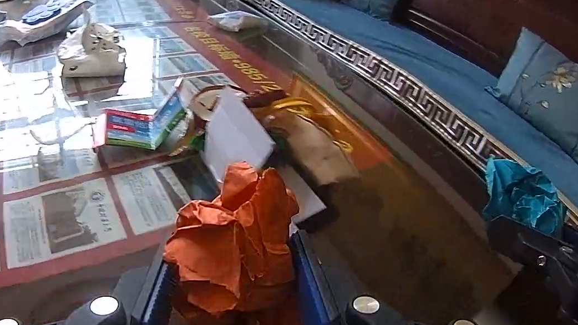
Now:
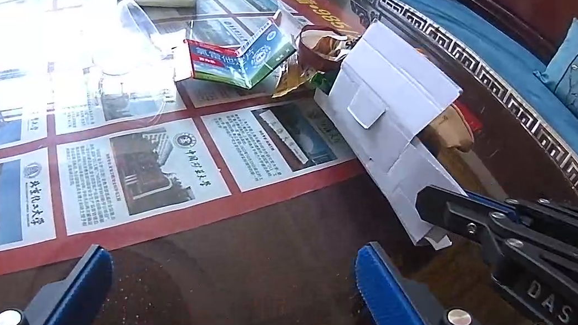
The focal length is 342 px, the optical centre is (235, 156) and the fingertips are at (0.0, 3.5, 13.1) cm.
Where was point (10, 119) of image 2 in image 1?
out of view
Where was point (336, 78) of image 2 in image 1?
[206, 141]
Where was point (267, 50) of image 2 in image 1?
[168, 115]
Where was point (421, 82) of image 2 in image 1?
[252, 141]
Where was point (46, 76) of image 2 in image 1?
out of view
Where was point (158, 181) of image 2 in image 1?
[74, 228]
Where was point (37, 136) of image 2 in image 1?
out of view
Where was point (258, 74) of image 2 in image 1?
[160, 137]
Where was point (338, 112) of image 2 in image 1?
[211, 168]
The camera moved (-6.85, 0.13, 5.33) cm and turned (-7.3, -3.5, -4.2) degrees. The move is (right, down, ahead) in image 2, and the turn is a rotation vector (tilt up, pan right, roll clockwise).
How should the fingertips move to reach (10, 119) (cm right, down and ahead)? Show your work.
In image 1: out of view, so can't triangulate
Depth: about 22.0 cm
Right of the camera: about -17.3 cm
Down from the camera: about -2.9 cm
From the fingertips = (right, down, depth) - fingertips = (-17.3, -2.9, 22.0) - (0.0, 3.5, 13.1) = (-17.3, -6.4, 8.9) cm
If I closed now, would that point be between the fingertips? no
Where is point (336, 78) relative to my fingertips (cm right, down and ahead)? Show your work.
In image 1: (206, 141)
Lens distortion: small
Corrected for the turn = (206, 141) rotated by (7.3, 3.5, 4.2) degrees = (230, 96)
Parallax in x = 230 - 336 = -106 px
Pixels from centre = 230 - 235 = -5 px
Depth = (focal length * move right - pixels from centre * move ahead) / parallax = (342 * (-6.85) - (-5) * 5.33) / (-106) = (-2342.7 - (-26.65)) / (-106) = -2316.05 / (-106) = 21.8 cm
Right of the camera: about 6.8 cm
Down from the camera: about -5.3 cm
From the fingertips = (right, down, depth) - fingertips = (6.8, -5.3, 21.8) - (0.0, 3.5, 13.1) = (6.8, -8.8, 8.7) cm
If I closed now, would that point be between the fingertips? no
